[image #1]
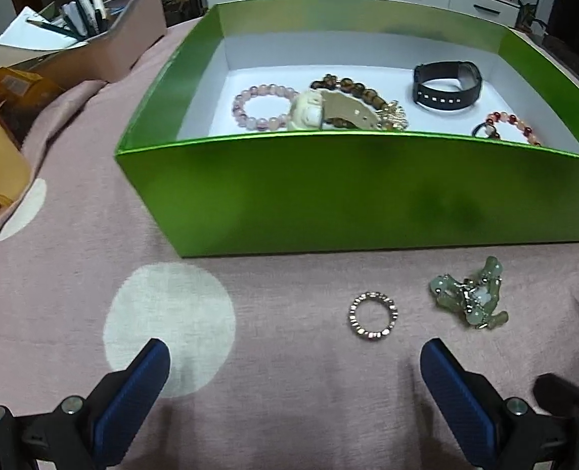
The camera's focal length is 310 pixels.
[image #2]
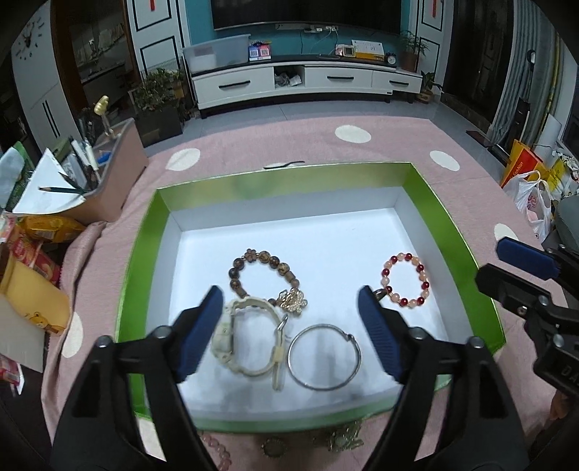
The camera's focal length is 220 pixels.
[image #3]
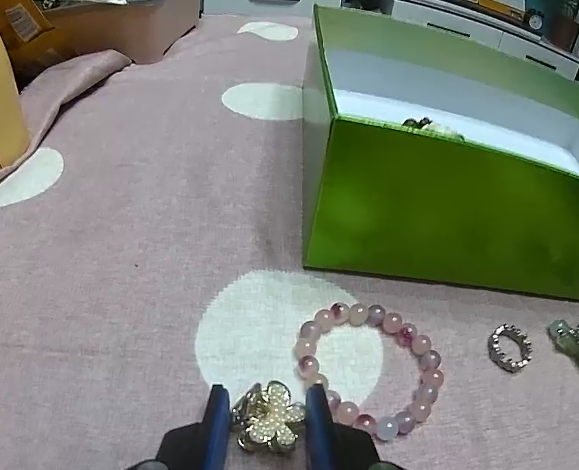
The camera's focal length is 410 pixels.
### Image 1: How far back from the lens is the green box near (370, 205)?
around 12.1 centimeters

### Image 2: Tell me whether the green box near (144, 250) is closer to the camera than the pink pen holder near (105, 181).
yes

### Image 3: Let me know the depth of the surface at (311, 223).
around 16.1 centimeters

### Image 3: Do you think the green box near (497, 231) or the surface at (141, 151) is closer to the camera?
the green box near (497, 231)

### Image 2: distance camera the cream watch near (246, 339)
around 17.6 centimeters

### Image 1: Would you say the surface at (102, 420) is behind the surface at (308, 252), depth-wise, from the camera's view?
no

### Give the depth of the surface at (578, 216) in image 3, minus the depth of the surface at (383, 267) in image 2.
-6.8 centimeters

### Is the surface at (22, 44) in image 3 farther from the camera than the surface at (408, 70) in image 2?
no

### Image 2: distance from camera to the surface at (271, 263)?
around 21.8 centimeters

